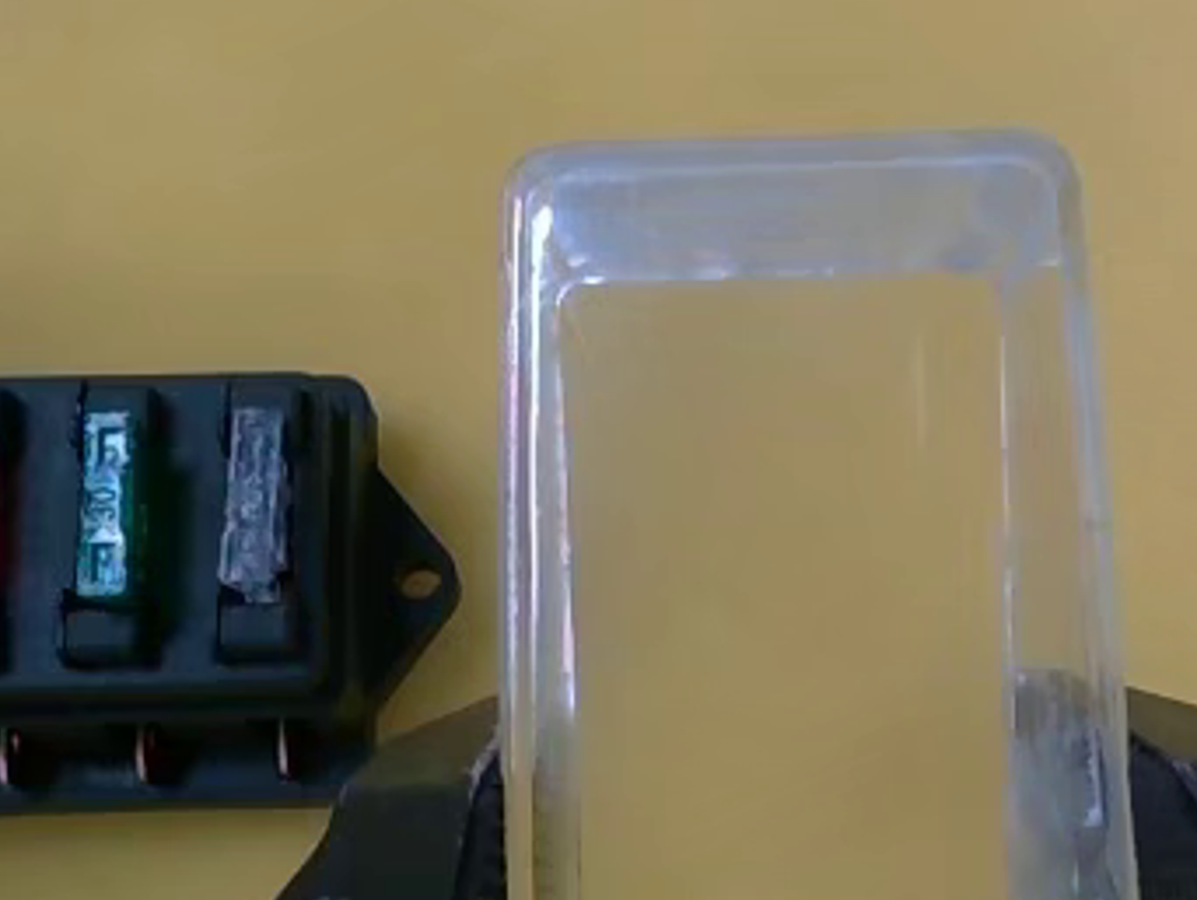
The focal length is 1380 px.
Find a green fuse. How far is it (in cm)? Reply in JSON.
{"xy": [110, 548], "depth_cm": 14.0}
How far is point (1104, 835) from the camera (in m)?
0.08
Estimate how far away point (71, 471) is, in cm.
14.5
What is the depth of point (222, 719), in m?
0.15
